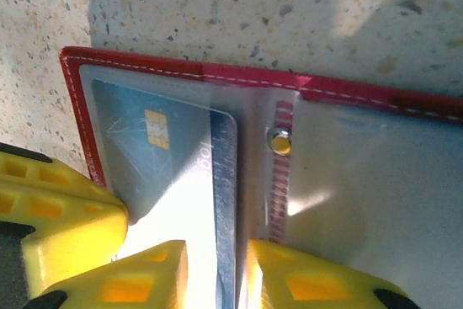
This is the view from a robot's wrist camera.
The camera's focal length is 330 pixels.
Input: My camera shows the blue-grey credit card seen at <152, 151>; should I move up or down in this frame to point straight at it? Format: JSON
Output: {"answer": "up"}
Input: How far in the gripper's pointing direction does the blue-grey credit card seen at <152, 151> lie beyond the fingertips in centimetres? Format: JSON
Output: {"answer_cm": 2.2}
Input: If the gripper were to line up with the blue-grey credit card seen at <152, 151>, would it shift left or right? Format: JSON
Output: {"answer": "left"}
Input: Side offset from my fingertips to the pale snap button seen at <281, 143> in centimetres? Format: JSON Use signs: + is right.
Output: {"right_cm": 1.4}
